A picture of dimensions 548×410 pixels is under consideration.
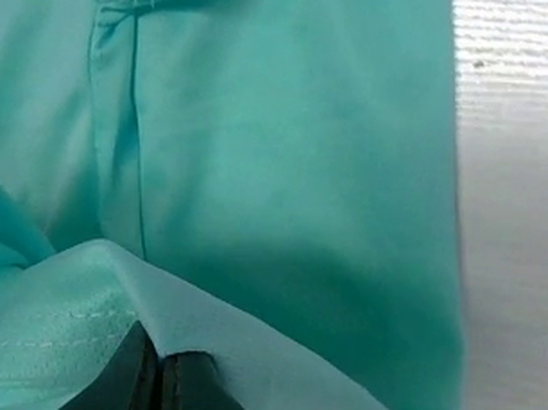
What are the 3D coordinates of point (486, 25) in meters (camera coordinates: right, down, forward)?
(0.069, -0.058, 0.243)

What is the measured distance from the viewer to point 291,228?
264 millimetres

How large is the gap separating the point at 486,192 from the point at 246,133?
0.288 feet

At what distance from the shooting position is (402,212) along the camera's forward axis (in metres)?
0.253

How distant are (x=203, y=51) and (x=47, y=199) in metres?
0.088

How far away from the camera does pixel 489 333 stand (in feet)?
0.831

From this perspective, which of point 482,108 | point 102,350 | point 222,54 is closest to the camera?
point 102,350

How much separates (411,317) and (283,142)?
7.8 cm

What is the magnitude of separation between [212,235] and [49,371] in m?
0.135

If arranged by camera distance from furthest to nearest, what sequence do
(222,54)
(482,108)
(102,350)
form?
(222,54)
(482,108)
(102,350)

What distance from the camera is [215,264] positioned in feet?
0.894

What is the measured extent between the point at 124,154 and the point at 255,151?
0.052 metres

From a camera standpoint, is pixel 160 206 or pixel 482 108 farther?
pixel 160 206

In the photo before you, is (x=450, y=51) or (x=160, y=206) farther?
(x=160, y=206)

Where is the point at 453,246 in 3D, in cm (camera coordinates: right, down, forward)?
(6.2, 1.5, 25.0)

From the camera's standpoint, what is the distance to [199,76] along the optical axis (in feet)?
0.887

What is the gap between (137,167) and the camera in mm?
276

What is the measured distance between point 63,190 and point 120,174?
0.027 metres

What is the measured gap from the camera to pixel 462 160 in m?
0.250

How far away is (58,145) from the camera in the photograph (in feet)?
0.928

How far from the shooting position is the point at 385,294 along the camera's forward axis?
0.254 m

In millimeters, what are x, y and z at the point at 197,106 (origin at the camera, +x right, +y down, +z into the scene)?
(-30, -38, 271)

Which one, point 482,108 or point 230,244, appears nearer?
point 482,108
